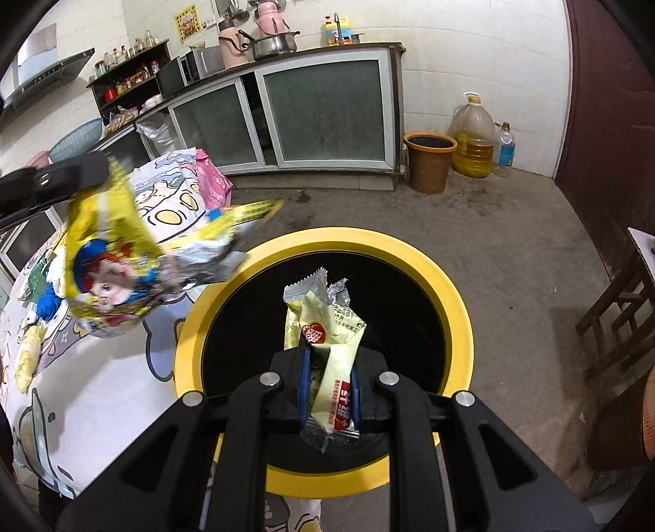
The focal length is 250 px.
point [455, 125] depth value (cm): 121
distance camera to point [461, 268] (cm): 83
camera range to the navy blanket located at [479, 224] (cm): No navy blanket in view
camera-to-brown bucket located at [430, 162] distance (cm): 103
pale yellow wrapper pixel: [327, 327]
the oil jug located at [475, 135] → point [427, 139] length (cm): 31
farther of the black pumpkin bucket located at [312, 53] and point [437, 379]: Not in this picture
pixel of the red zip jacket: Not in view
the yellow bin located at [323, 245] depth (from camera) (cm): 29
